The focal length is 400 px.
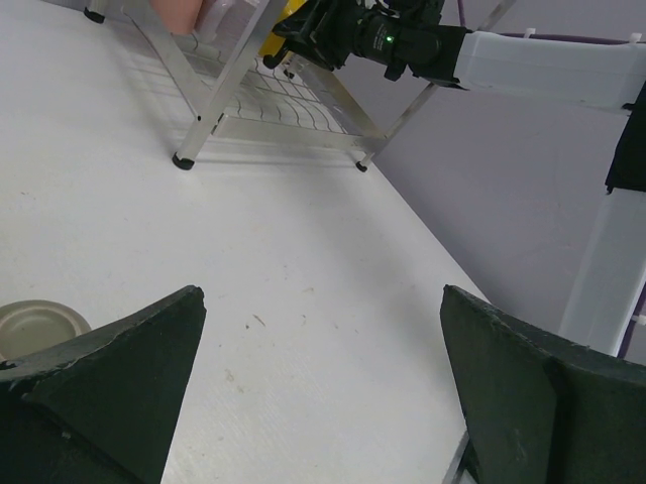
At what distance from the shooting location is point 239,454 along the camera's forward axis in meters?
0.287

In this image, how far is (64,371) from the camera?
71mm

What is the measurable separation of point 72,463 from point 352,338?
0.381 metres

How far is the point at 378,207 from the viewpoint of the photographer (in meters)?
0.690

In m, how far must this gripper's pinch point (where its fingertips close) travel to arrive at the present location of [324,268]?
0.338

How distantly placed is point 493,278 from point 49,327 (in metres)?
0.732

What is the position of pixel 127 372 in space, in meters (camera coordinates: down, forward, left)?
(0.029, 0.091, 0.045)

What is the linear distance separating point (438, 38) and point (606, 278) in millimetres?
314

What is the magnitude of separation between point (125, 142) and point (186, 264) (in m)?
0.157

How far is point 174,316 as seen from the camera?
0.390ft

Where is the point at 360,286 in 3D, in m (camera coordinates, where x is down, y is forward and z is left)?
(0.053, 0.511, -0.048)

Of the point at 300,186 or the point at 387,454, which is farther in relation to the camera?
the point at 300,186

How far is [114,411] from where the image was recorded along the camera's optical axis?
0.085m

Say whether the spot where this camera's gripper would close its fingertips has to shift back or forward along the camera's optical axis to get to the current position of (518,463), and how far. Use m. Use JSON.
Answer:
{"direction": "back", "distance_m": 0.060}

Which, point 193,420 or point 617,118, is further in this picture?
point 617,118

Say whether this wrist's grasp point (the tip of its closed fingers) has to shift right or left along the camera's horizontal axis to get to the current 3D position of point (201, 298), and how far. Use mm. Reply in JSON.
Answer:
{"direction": "left", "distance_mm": 46}

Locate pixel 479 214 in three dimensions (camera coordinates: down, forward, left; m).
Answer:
(-0.061, 0.754, -0.299)

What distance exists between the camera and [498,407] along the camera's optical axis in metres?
0.099

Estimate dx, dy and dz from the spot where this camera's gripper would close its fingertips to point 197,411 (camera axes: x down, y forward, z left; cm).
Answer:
(10.3, 13.8, 9.2)

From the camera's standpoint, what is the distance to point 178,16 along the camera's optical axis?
49.9 cm

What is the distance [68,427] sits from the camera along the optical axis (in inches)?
2.77

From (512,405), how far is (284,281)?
1.144ft

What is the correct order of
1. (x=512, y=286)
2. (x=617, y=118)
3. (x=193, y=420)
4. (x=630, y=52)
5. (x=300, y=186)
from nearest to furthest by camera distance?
1. (x=193, y=420)
2. (x=630, y=52)
3. (x=300, y=186)
4. (x=617, y=118)
5. (x=512, y=286)

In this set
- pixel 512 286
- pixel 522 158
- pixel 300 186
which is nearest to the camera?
pixel 300 186

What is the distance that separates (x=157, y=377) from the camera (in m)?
0.108

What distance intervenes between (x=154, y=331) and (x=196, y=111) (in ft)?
1.257
